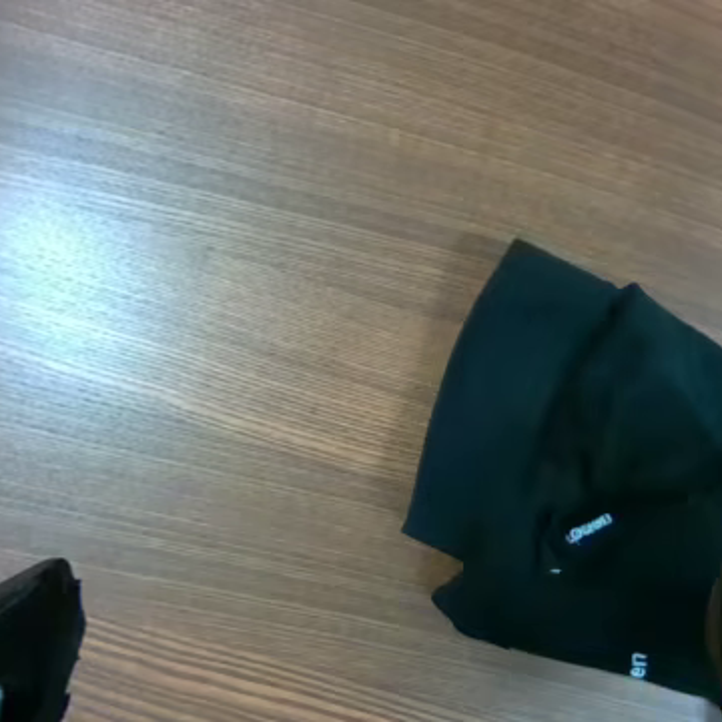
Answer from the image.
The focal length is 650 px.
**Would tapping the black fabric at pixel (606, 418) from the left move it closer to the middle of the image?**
no

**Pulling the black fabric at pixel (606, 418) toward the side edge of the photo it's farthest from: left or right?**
left

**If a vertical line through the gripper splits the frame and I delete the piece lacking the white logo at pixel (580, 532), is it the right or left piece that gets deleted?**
left

